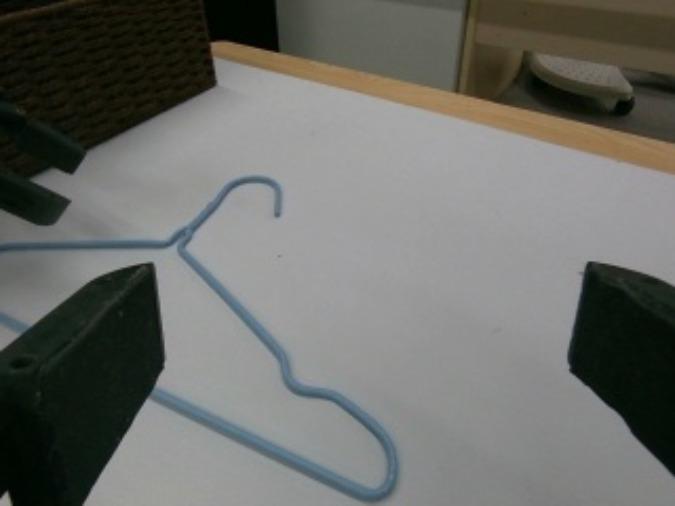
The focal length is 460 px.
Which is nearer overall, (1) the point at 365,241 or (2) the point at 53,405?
(2) the point at 53,405

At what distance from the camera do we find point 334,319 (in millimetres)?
270

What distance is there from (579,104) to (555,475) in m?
1.737

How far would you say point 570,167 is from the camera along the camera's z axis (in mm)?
377

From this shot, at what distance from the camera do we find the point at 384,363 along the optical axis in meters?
0.246

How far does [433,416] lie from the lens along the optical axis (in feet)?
0.733

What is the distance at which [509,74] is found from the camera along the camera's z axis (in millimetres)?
1719

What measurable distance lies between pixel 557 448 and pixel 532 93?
176.9 cm

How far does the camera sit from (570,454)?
0.208 m

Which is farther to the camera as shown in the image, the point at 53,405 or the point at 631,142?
the point at 631,142

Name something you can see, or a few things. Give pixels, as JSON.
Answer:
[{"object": "hanger", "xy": [237, 302]}]

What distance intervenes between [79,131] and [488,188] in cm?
36.8

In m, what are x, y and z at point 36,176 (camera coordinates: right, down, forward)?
(-0.270, -0.069, 0.401)

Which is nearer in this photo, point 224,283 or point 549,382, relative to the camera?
point 549,382

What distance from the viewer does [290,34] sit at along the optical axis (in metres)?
1.640

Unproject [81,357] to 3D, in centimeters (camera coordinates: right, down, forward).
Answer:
(-3.8, 1.5, 6.6)

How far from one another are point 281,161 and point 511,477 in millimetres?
296

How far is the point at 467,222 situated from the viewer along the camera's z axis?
0.330 meters
